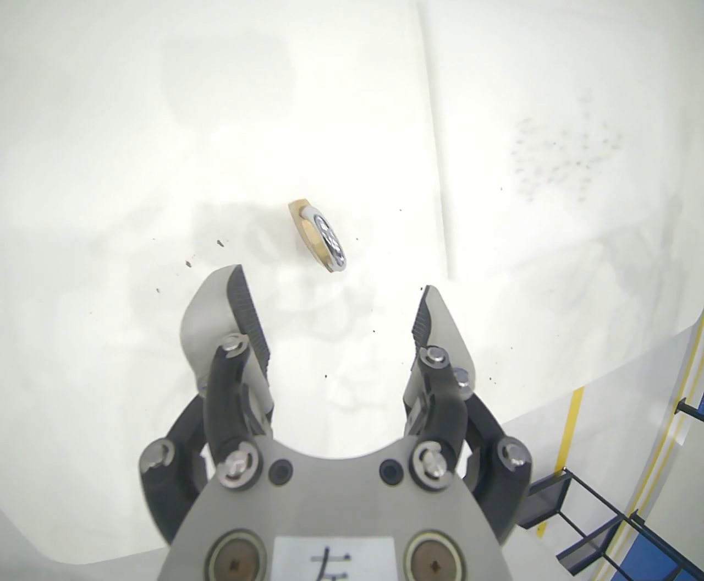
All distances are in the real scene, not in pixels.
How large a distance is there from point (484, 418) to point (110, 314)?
209mm

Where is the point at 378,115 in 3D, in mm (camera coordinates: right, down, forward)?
(24, -115, 169)

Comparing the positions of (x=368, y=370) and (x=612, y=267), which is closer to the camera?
(x=368, y=370)

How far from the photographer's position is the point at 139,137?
13.8cm

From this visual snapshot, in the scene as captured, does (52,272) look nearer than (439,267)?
Yes

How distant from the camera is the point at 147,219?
0.151 meters

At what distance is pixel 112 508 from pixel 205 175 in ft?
0.912

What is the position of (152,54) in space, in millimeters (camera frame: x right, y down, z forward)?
(-101, -126, 128)

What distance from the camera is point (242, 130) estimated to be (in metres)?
0.151

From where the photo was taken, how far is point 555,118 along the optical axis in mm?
205

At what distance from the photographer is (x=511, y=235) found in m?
0.227

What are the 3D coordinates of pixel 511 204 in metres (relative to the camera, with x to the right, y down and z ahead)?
(0.142, -0.072, 0.217)

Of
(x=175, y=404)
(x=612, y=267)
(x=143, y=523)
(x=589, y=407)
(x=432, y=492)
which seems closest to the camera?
(x=432, y=492)

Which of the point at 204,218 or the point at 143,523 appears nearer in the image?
the point at 204,218

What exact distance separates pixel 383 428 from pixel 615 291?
0.325 metres

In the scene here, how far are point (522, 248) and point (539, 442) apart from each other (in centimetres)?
198.2

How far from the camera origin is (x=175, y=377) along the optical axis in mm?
183

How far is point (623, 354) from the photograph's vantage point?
35.4cm

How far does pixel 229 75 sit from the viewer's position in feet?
0.463

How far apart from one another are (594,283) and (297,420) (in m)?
0.349

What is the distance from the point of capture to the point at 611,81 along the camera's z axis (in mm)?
211

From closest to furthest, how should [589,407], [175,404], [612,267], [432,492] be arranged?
[432,492] < [175,404] < [612,267] < [589,407]

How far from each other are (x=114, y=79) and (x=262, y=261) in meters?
0.124
